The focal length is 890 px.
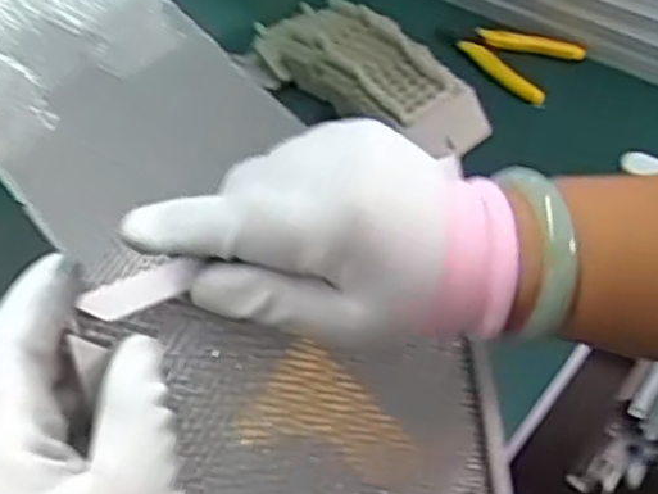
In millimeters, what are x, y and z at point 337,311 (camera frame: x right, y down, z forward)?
(3, 23, 320)

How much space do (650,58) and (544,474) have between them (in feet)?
1.257

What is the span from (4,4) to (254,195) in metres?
0.491

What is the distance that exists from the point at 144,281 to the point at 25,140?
0.434 metres

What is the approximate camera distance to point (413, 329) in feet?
1.086

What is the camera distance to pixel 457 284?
0.330 metres

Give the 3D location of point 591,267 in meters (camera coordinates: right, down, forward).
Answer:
(0.109, 0.008, 0.366)

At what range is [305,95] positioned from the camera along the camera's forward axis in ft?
2.327

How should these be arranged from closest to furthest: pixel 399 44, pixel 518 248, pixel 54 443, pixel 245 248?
pixel 54 443 < pixel 245 248 < pixel 518 248 < pixel 399 44

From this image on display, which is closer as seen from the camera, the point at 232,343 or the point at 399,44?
the point at 232,343

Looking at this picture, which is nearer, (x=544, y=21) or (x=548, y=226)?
(x=548, y=226)

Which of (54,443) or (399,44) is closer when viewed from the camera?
(54,443)

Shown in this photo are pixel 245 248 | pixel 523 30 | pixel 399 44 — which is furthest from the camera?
pixel 523 30

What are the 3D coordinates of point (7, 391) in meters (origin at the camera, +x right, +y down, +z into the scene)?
(-0.089, 0.040, 0.251)

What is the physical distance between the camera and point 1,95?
67.8 centimetres

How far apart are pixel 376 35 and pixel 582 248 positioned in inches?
14.81

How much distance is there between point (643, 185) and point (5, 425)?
0.863ft

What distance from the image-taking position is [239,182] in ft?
1.065

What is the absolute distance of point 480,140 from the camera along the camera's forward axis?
66.7cm

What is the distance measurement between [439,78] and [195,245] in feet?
1.298

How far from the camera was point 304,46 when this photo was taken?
701mm

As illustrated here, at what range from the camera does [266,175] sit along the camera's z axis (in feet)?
1.051

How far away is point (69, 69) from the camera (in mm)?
703
